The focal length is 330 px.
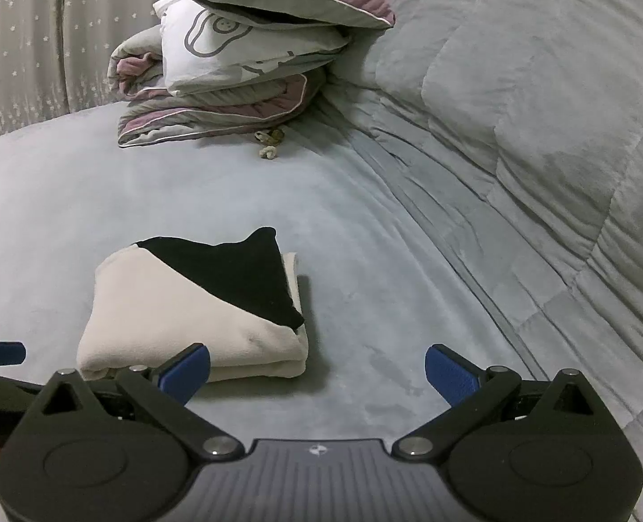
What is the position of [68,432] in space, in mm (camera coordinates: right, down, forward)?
(-52, 35, 47)

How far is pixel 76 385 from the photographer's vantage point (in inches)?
2.55

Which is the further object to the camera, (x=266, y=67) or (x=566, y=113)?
(x=266, y=67)

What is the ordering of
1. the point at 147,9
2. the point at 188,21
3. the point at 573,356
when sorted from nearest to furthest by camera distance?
1. the point at 573,356
2. the point at 188,21
3. the point at 147,9

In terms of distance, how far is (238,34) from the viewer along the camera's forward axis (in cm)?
53.1

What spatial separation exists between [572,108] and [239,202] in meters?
0.430

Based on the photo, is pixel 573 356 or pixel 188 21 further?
pixel 188 21

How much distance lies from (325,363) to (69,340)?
10.13 inches

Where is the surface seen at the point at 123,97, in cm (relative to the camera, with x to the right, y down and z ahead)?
(-46.8, -39.3, 61.8)

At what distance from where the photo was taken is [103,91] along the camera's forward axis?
5.382 feet

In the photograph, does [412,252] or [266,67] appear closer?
[412,252]

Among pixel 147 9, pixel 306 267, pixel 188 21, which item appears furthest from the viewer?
pixel 147 9

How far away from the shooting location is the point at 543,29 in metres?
0.237

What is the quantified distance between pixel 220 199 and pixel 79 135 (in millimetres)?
669

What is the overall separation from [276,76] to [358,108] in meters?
0.186

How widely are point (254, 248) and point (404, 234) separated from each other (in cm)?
19.3

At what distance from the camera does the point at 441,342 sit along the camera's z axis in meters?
0.286

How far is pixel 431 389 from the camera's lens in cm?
25.2

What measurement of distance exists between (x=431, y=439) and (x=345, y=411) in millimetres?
198

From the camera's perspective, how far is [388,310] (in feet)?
1.027

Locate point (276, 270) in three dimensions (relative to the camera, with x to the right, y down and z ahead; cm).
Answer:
(-3.7, 0.8, 26.9)

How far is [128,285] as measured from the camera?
9.55 inches

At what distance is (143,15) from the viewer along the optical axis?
4.766 feet
